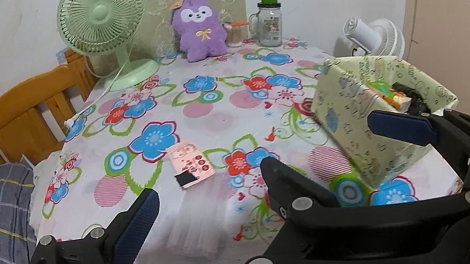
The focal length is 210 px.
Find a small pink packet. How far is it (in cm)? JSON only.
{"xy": [187, 159], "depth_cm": 24.8}
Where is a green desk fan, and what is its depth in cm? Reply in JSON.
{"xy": [102, 8], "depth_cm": 30.1}
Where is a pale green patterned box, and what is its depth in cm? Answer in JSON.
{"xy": [343, 103], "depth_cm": 22.5}
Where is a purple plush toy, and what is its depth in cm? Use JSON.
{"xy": [196, 22], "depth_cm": 50.7}
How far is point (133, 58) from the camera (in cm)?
60.0
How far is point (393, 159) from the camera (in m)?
0.163
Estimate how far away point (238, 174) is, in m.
0.245
